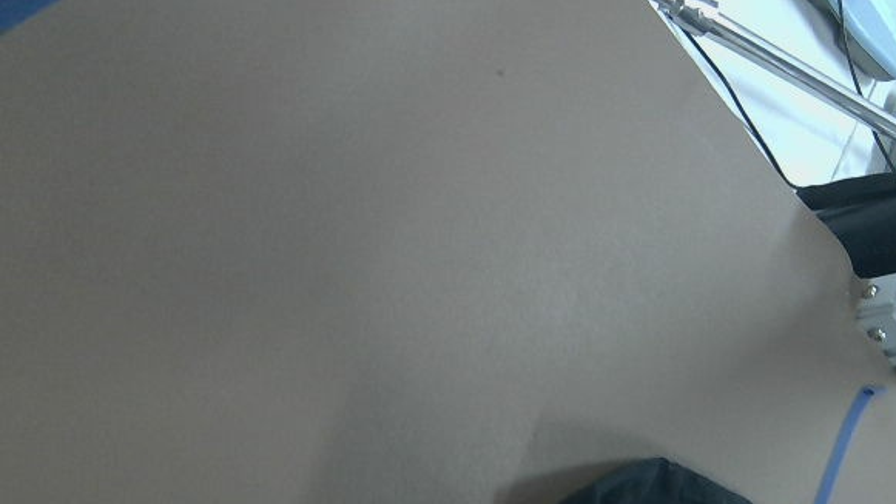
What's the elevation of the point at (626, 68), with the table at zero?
Relative to the table, the height of the point at (626, 68) is 0 mm.
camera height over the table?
The lens's height over the table is 243 mm.
